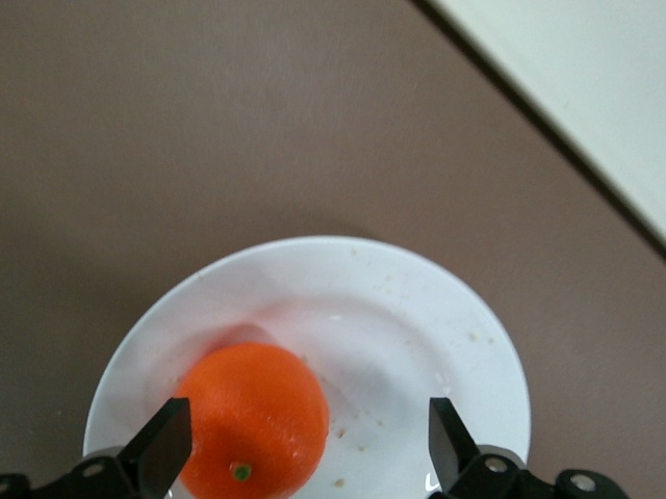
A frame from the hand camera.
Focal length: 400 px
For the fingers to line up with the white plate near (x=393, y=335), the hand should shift 4.1 centimeters right.
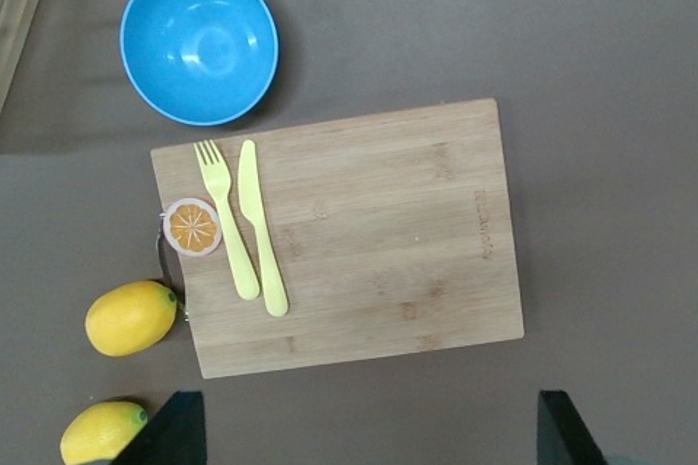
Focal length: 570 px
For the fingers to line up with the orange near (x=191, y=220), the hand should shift 19.9 centimeters left.
